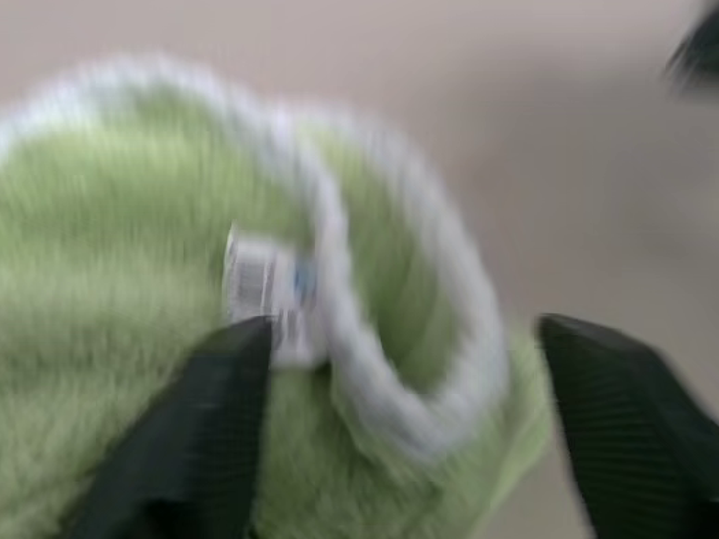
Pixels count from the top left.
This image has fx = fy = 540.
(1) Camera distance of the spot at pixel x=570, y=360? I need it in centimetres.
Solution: 8.8
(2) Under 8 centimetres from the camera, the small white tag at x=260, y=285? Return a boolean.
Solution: false
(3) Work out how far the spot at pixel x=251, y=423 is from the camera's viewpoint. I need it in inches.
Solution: 3.0
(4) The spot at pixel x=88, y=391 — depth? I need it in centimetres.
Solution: 8.8
